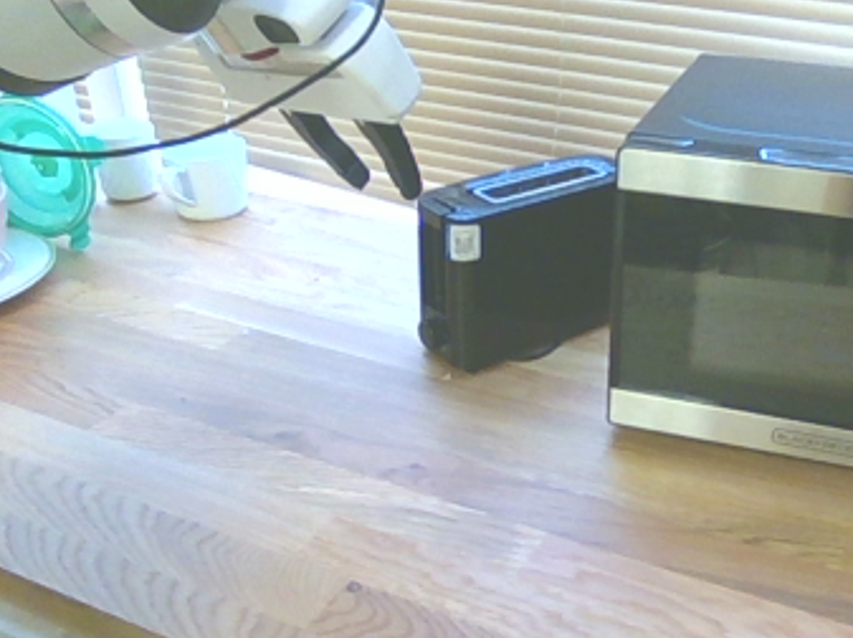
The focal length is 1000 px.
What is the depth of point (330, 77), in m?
0.692
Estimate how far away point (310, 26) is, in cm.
63.0
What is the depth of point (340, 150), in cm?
81.9
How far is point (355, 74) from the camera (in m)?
0.660
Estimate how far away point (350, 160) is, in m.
0.829
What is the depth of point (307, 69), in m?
0.703
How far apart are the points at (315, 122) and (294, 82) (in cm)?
6.9
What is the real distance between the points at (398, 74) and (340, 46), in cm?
4.5
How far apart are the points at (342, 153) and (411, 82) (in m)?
0.157
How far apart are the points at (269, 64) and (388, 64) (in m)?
0.115
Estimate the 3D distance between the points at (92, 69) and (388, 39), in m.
0.183
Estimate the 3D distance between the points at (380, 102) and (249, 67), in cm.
13.1
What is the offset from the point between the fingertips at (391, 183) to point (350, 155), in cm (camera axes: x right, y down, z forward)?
-3.4, -2.3, 0.2
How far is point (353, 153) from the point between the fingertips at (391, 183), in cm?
4.1
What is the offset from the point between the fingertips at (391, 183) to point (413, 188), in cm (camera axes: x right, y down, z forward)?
2.4, 1.0, -3.6
